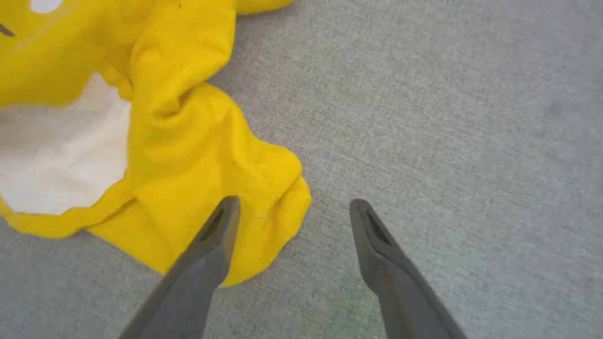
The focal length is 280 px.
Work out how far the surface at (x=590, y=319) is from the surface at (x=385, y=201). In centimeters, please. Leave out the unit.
9.3
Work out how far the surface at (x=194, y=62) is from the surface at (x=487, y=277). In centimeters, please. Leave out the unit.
14.6
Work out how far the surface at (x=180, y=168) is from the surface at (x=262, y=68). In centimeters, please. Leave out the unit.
6.2
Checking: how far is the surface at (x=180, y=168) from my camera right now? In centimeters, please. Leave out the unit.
11.0
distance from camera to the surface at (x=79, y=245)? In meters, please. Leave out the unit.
0.108
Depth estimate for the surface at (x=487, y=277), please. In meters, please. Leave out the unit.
0.111
